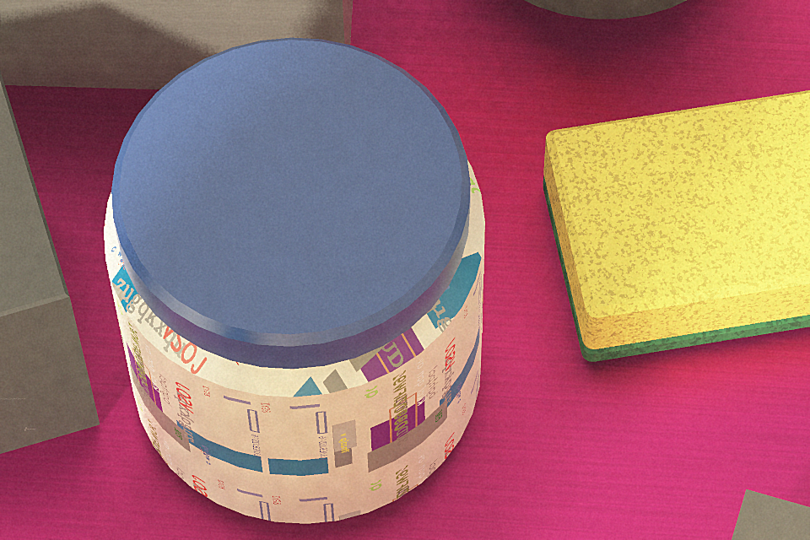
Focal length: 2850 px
The distance from the camera to pixel (133, 334) is 665 millimeters.
Behind the jar at (298, 278), at a greater camera distance, sits pixel (490, 226), by 117 millimeters.
The picture puts pixel (370, 408) at a depth of 662 millimeters.
The range from the camera to pixel (177, 29) is 754 millimeters.
Pixel (785, 143) has a depth from the camera of 738 millimeters.
